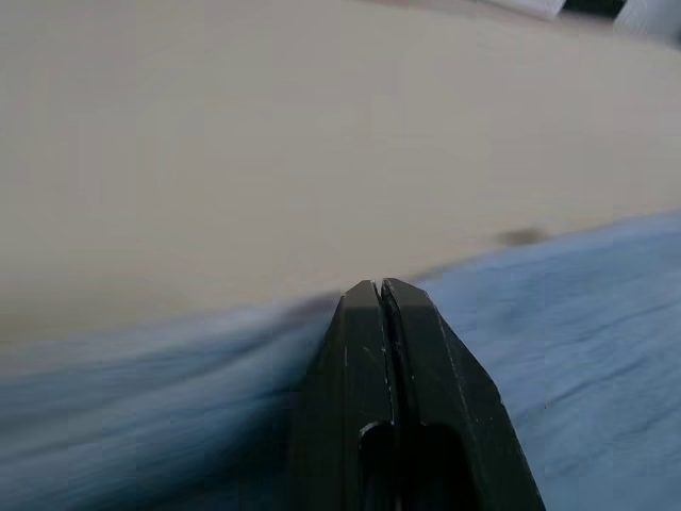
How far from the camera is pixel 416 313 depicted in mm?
77

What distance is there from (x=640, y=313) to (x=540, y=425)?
0.212 ft

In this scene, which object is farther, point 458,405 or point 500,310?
point 500,310

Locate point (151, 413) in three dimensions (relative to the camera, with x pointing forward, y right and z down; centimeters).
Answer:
(7.5, -3.4, 2.8)

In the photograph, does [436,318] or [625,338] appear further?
[625,338]

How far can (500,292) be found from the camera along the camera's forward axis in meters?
0.113

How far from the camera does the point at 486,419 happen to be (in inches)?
2.37

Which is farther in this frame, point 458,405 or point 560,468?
point 560,468

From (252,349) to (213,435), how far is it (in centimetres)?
1.8

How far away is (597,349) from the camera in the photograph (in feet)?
0.378

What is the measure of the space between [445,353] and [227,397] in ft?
0.136

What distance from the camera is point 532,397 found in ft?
0.323

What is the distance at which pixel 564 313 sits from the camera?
11.8 centimetres

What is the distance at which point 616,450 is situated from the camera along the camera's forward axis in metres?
0.097

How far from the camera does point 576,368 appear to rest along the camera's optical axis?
0.355 ft

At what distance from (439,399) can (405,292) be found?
0.088ft

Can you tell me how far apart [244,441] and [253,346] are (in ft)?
0.060

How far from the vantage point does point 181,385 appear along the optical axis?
78 millimetres

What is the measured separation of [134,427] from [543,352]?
95 millimetres

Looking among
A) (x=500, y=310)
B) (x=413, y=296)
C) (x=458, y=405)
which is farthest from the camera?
(x=500, y=310)

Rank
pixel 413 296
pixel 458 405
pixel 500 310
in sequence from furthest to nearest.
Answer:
pixel 500 310 > pixel 413 296 > pixel 458 405

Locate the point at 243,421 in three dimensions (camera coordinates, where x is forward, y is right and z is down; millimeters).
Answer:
(78, -18, 30)

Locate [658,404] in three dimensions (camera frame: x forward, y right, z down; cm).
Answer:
(10.9, 8.3, 3.9)
